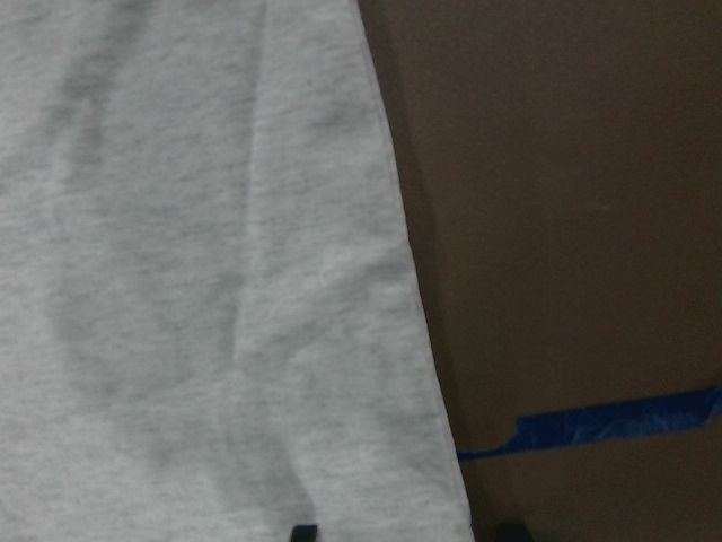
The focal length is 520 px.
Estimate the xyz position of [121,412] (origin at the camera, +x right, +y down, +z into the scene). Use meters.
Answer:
(-0.072, 0.043, 0.156)

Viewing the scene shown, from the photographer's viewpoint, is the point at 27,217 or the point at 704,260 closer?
the point at 704,260

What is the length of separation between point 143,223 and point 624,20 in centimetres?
13.8

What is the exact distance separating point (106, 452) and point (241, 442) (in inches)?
1.71

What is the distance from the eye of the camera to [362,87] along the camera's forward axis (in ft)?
0.451

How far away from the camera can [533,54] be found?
0.132m

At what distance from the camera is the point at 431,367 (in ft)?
0.468

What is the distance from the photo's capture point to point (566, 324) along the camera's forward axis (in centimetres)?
13.7

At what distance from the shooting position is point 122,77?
146mm

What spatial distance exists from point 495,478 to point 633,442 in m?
0.037

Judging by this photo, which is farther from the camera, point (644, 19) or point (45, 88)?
point (45, 88)

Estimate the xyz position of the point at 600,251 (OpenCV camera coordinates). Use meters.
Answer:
(0.061, -0.005, 0.134)

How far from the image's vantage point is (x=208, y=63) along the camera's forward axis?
0.468ft

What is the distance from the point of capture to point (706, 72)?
0.127 meters

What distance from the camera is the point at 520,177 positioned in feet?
0.445

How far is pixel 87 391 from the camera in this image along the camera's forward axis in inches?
6.16

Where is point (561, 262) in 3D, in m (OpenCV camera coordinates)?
(0.052, -0.002, 0.136)

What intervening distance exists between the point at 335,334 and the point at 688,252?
3.68 inches

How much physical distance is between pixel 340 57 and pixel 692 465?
14.2cm

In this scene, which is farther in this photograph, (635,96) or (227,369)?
(227,369)

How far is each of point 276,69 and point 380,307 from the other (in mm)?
70
